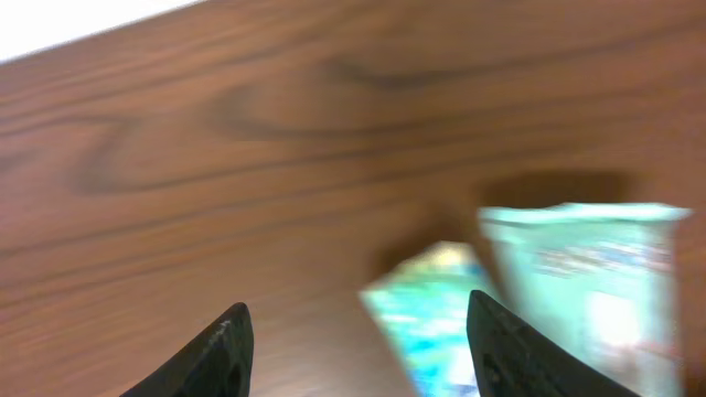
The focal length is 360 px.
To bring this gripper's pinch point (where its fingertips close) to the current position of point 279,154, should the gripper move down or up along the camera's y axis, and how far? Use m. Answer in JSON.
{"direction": "up", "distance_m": 0.060}

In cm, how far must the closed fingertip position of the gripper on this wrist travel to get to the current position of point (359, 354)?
11.4

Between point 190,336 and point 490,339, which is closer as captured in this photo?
point 490,339

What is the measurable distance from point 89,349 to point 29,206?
0.319ft

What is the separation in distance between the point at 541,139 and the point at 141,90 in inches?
9.66

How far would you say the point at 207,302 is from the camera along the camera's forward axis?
20.7 centimetres

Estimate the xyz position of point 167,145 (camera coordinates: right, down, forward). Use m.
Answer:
(-0.113, -0.032, 0.220)

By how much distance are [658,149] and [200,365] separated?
247 millimetres

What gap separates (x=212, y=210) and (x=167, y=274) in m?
0.046

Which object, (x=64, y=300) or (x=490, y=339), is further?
(x=64, y=300)

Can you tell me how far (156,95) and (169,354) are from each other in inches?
6.20

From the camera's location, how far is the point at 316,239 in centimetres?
20.6

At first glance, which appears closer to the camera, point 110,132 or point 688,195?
point 688,195

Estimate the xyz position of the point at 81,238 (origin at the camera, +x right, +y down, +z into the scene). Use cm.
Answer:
(-16.5, 2.6, 21.7)

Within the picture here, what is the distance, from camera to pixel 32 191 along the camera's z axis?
0.224 m

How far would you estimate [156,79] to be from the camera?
22.6 cm

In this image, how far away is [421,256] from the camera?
201 mm

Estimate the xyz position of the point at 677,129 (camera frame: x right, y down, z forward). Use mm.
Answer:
(184, -38, 198)

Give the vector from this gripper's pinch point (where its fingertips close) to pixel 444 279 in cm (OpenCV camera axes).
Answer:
(4.5, 0.5, 7.6)

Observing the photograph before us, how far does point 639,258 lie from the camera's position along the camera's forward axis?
0.624ft

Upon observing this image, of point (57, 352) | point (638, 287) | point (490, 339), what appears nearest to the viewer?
point (490, 339)

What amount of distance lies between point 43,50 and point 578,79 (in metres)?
0.339

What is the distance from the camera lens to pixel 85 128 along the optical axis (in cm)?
22.6

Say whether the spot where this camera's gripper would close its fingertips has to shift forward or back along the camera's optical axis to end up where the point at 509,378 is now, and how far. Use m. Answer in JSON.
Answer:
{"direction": "back", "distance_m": 0.029}

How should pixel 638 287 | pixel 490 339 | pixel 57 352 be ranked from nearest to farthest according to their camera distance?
pixel 490 339, pixel 638 287, pixel 57 352

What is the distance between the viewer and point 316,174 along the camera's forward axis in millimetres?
211

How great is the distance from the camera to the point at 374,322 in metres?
0.198
